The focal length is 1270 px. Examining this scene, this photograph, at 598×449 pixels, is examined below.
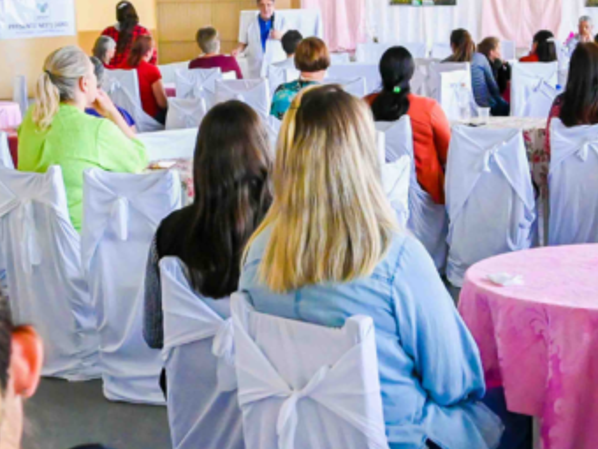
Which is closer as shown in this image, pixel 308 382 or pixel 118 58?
pixel 308 382

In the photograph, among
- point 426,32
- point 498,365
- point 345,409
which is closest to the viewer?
point 345,409

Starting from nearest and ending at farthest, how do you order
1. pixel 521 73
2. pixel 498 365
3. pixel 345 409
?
pixel 345 409 < pixel 498 365 < pixel 521 73

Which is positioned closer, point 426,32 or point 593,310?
point 593,310

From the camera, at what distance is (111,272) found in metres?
4.31

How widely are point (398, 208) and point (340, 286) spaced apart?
6.29 ft

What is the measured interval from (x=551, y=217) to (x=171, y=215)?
276 cm

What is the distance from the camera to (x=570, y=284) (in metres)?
2.95

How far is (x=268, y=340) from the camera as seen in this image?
242 centimetres

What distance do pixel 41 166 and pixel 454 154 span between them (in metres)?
1.82

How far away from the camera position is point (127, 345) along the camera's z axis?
169 inches

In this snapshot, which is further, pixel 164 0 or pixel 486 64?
pixel 164 0

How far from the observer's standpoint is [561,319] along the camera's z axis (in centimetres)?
276

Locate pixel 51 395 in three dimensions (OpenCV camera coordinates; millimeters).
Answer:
(-843, 585, 4441)

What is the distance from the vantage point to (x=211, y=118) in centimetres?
309

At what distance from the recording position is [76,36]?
15739 mm

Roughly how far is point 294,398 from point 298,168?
456mm

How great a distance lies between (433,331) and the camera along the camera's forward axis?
8.34ft

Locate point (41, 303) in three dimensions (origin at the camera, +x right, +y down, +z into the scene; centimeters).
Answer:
(-92, 28, 464)

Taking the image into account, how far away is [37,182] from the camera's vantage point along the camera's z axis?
14.7 ft

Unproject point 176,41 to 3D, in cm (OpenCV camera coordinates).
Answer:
(-155, -233, 1633)

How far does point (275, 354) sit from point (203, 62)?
7.20m

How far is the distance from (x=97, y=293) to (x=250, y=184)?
1432mm
